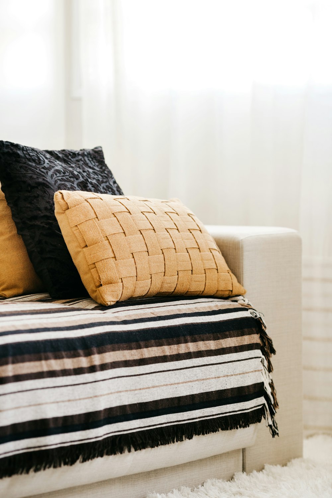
The length of the woven mustard pillow near (x=141, y=248) is about 0.45 m.
In camera coordinates, the sofa armrest has a depth of 1.96 m.
The depth of the woven mustard pillow near (x=141, y=248) is 1.74 m.
